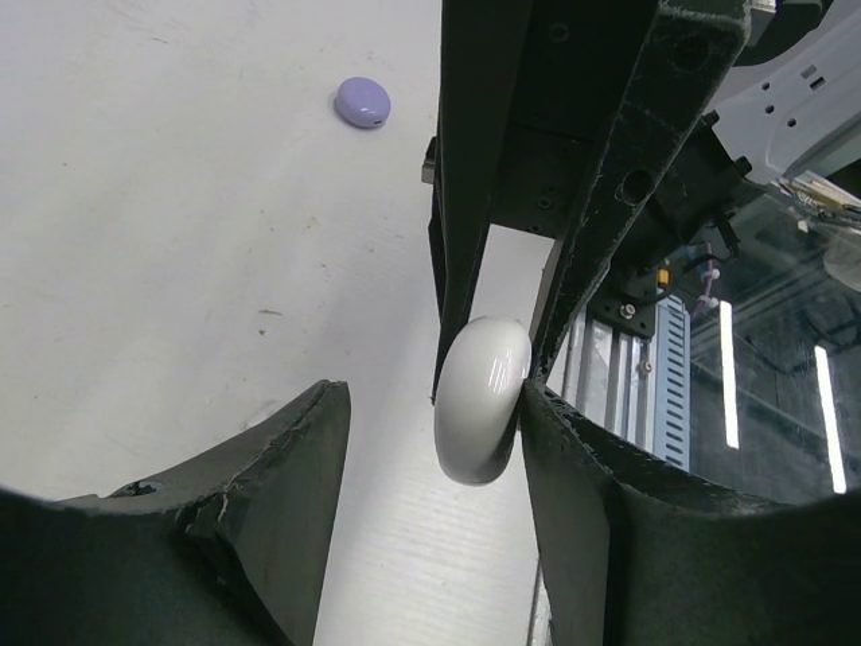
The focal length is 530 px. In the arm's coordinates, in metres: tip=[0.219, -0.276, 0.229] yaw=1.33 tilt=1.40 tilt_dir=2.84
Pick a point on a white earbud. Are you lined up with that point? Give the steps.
White earbud: pixel (486, 369)
Spot straight below the gripper: (431, 392)
Error right in the image ≈ 0.012 m
Error up in the image ≈ 0.003 m
Image right, in the arm's axes = (cos(yaw), sin(yaw)) = (cos(1.33), sin(1.33)) = (0.238, 0.971)
Image up, in the arm's axes = (-sin(yaw), cos(yaw)) = (-0.971, 0.238)
Move = error right · image right + error up · image up = 0.012 · (0.238, 0.971) + 0.003 · (-0.971, 0.238) = (0.000, 0.012) m
Target = tip + move = (0.219, -0.276) + (0.000, 0.012) = (0.219, -0.264) m
Distance to move = √(0.000² + 0.012²) = 0.012 m
Lined up (within 0.02 m)? 0.012 < 0.02, so yes
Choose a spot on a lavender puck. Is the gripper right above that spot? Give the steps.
Lavender puck: pixel (363, 101)
Spot straight below the gripper: (431, 392)
Error right in the image ≈ -0.004 m
Error up in the image ≈ 0.346 m
Image right, in the arm's axes = (cos(yaw), sin(yaw)) = (cos(1.33), sin(1.33)) = (0.238, 0.971)
Image up, in the arm's axes = (-sin(yaw), cos(yaw)) = (-0.971, 0.238)
Move = error right · image right + error up · image up = -0.004 · (0.238, 0.971) + 0.346 · (-0.971, 0.238) = (-0.337, 0.078) m
Target = tip + move = (0.219, -0.276) + (-0.337, 0.078) = (-0.118, -0.198) m
Distance to move = √((-0.337)² + 0.078²) = 0.346 m
Lined up (within 0.02 m)? 0.346 ≥ 0.02, so no
